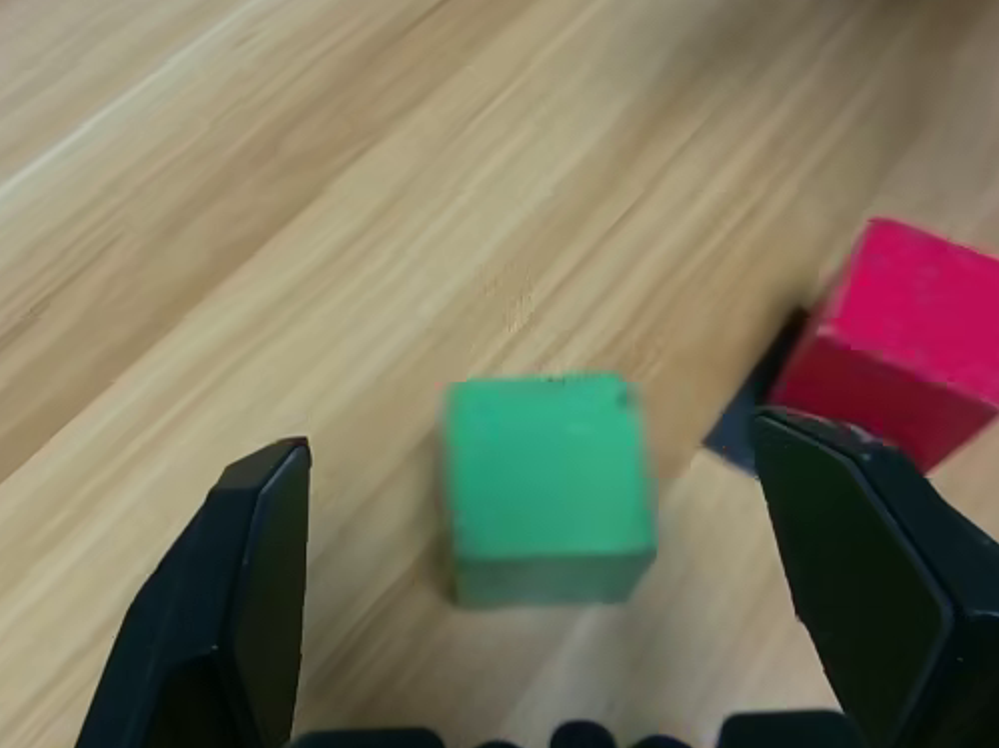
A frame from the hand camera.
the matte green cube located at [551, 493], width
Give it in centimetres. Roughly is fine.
4 centimetres
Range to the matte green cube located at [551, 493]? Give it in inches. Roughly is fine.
7 inches
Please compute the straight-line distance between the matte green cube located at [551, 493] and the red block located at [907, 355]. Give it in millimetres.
86 millimetres
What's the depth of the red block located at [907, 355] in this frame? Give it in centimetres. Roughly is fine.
17 centimetres
